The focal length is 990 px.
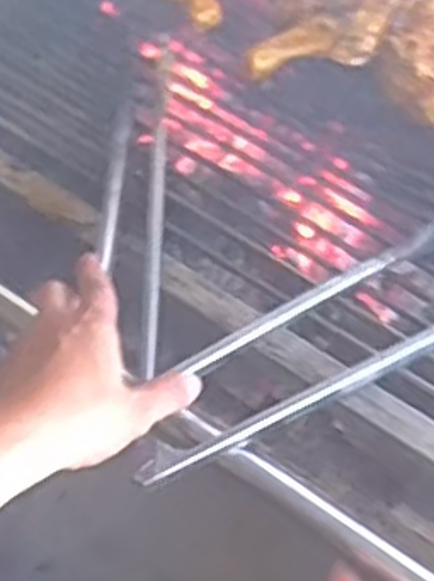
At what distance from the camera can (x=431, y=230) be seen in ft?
2.261

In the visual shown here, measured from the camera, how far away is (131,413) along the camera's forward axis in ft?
1.794

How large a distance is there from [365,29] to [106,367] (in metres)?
0.385

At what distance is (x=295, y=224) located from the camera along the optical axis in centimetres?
86.8

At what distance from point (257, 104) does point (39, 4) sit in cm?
25.3

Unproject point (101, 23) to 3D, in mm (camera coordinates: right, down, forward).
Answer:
(-111, -253, 981)

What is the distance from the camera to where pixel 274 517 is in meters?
1.497

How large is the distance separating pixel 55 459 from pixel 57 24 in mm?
575

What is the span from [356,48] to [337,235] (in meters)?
0.154

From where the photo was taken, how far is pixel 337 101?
873 mm

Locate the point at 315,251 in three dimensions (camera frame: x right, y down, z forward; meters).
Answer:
(0.083, -0.032, 0.857)

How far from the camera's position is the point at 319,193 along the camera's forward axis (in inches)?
34.34

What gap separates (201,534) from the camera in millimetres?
1508

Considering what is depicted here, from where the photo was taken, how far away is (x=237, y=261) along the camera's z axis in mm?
871

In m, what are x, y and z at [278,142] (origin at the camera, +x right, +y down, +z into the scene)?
(0.053, -0.127, 0.888)

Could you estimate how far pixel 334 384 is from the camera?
634 mm
